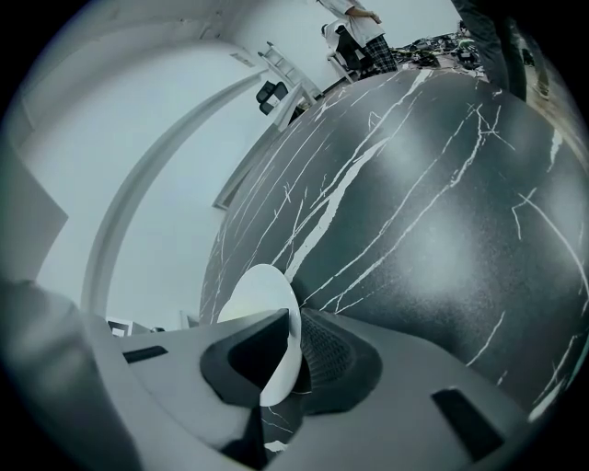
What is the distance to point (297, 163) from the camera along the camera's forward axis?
22.3 cm

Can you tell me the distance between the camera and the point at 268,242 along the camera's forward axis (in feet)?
0.634

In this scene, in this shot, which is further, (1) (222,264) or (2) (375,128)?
(1) (222,264)

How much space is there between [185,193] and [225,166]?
531mm

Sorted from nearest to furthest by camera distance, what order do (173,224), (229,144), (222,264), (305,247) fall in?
(305,247) < (222,264) < (173,224) < (229,144)

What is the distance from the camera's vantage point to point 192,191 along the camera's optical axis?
107.5 cm

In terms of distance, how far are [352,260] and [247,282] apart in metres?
0.135

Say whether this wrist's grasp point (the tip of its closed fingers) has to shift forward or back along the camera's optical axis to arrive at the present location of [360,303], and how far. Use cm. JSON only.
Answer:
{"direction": "back", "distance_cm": 2.6}

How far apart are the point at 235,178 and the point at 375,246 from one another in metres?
0.972

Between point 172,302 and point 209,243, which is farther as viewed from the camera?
point 209,243

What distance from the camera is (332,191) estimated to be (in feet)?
0.448

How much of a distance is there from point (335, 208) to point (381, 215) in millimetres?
45

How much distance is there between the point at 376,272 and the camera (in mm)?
80

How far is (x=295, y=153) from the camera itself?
0.816ft

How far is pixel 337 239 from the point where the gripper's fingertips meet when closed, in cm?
6.6

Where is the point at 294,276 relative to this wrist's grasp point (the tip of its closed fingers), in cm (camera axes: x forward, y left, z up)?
(2.7, -0.7, 1.4)

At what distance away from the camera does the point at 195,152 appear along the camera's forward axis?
1.123m

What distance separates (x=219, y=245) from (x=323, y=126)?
1.454ft

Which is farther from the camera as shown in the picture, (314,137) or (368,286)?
(314,137)

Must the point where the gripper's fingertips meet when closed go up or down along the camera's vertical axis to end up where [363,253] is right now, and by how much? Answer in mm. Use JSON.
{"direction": "up", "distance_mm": 41}

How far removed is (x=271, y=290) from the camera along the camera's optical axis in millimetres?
139

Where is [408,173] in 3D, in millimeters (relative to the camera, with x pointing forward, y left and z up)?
(83, -86, 48)

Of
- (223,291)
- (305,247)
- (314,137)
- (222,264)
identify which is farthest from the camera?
(222,264)

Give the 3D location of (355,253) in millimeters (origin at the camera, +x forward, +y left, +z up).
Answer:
(97, -44, -12)

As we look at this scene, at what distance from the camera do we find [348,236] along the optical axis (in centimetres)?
10.6

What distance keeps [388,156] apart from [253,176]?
0.432 m

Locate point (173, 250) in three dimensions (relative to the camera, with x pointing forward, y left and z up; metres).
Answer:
(0.898, 0.968, -0.110)
